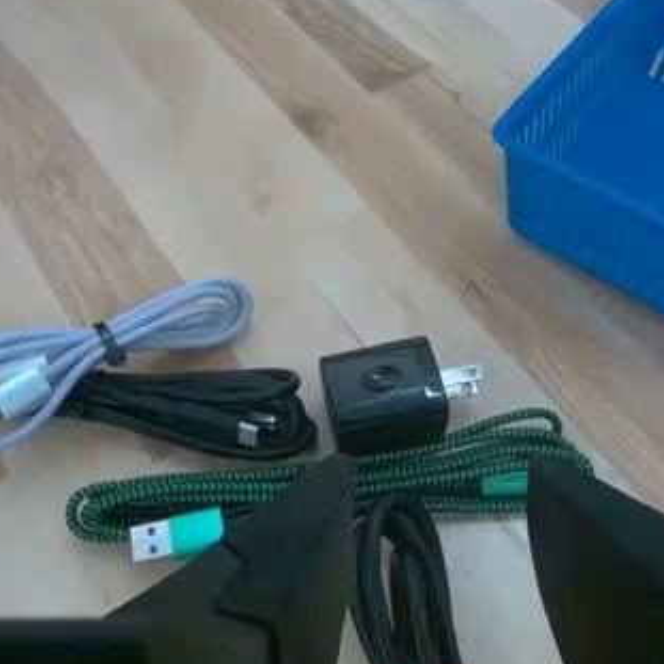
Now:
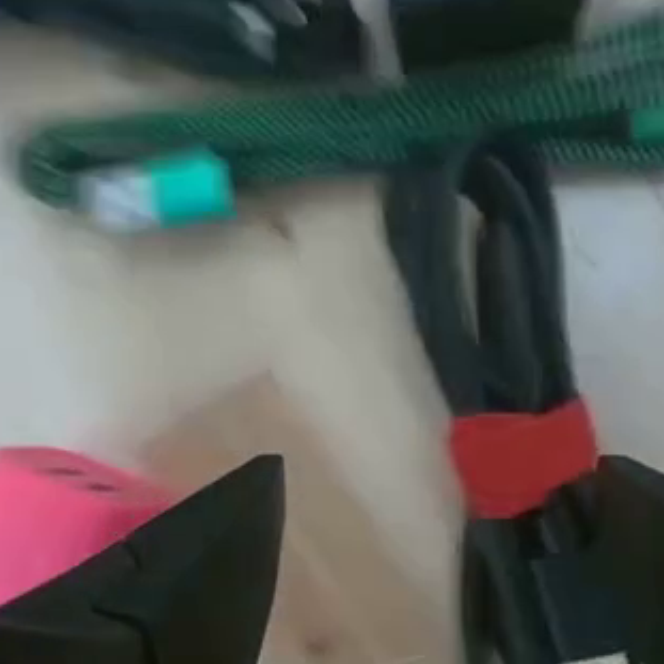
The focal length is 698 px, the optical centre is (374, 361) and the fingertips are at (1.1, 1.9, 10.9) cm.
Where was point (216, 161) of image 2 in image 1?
[215, 510]
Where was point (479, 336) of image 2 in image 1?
[395, 629]
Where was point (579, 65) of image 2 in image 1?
[447, 449]
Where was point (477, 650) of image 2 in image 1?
out of view
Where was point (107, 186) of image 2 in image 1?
[136, 527]
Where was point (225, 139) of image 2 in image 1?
[220, 496]
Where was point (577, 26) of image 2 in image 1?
[446, 428]
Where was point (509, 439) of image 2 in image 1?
out of view
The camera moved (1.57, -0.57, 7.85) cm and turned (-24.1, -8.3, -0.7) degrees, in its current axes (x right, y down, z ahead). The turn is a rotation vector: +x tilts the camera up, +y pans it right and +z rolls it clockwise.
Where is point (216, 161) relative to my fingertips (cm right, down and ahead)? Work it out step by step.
Match in image 1: (215, 510)
Lens distortion: small
With the camera's turn undone = (215, 510) rotated by (24.1, 8.3, 0.7) degrees = (320, 210)
Disparity in x = 320 - 216 = 104 px
Pixels from centre = 320 - 374 = -54 px
Depth = (focal length * move right - pixels from centre * move ahead) / disparity = (698 * 1.57 - (-54) * 7.85) / 104 = (1095.86 - (-423.9)) / 104 = 1519.76 / 104 = 14.6 cm
Right of the camera = (x - centre x) * depth / focal length = (216 - 374) * 14.6 / 698 = -3.3 cm
Down from the camera = (y - centre y) * depth / focal length = (161 - 361) * 14.6 / 698 = -4.2 cm
From the fingertips = (right, down, depth) - fingertips = (-3.3, -4.2, 14.6) - (1.1, 1.9, 10.9) = (-4.4, -6.1, 3.7) cm
Is that point where the fingertips would close? no
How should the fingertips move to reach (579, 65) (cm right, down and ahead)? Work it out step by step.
Match in image 1: (447, 449)
Lens distortion: small
With the camera's turn undone = (447, 449) rotated by (24.1, 8.3, 0.7) degrees = (559, 148)
Disparity in y = 148 - 65 = 83 px
Pixels from centre = 148 - 361 = -213 px
Depth = (focal length * move down - pixels from centre * move ahead) / disparity = (698 * (-0.57) - (-213) * 7.85) / 83 = (-397.86 - (-1672.05)) / 83 = 1274.19 / 83 = 15.4 cm
Right of the camera = (x - centre x) * depth / focal length = (579 - 374) * 15.4 / 698 = 4.5 cm
Down from the camera = (y - centre y) * depth / focal length = (65 - 361) * 15.4 / 698 = -6.5 cm
From the fingertips = (right, down, depth) - fingertips = (4.5, -6.5, 15.4) - (1.1, 1.9, 10.9) = (3.4, -8.4, 4.5) cm
Is that point where the fingertips would close? no
